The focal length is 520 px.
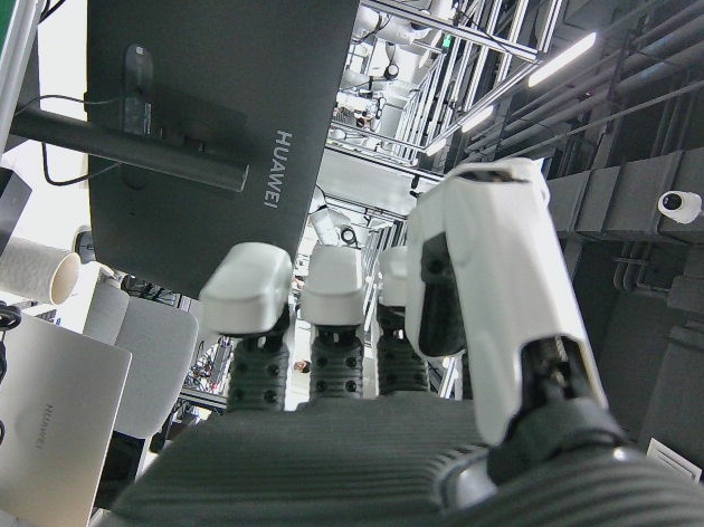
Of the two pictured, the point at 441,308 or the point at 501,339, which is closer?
the point at 501,339

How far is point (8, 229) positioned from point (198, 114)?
325 millimetres

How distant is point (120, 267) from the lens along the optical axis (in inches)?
32.41

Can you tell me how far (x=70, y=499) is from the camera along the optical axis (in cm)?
80.3

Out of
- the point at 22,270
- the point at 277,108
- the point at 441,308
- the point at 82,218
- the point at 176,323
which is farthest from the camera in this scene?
the point at 176,323

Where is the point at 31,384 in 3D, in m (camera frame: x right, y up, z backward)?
(-0.500, -0.190, -0.806)

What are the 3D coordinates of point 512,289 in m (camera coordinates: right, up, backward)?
(0.032, -0.005, -0.102)

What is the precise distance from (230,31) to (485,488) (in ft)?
2.010

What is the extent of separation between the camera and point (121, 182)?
732 mm

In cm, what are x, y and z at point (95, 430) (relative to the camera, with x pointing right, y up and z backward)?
(-39.6, -25.8, -79.7)

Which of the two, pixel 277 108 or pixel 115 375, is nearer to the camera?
pixel 277 108

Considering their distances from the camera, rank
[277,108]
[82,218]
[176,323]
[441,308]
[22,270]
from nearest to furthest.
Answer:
[441,308] < [277,108] < [22,270] < [82,218] < [176,323]

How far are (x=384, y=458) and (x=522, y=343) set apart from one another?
0.035 meters

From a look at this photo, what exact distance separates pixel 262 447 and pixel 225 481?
1.1 centimetres

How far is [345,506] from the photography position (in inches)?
3.55

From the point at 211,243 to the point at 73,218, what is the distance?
1.228 feet

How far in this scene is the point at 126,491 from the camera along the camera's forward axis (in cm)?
10.6

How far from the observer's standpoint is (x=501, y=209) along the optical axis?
0.366ft

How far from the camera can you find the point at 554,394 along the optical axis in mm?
93

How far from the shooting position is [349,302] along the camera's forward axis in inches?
7.22

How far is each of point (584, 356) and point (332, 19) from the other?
55.5 cm

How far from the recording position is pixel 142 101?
0.662 metres

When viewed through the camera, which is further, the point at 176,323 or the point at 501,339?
the point at 176,323
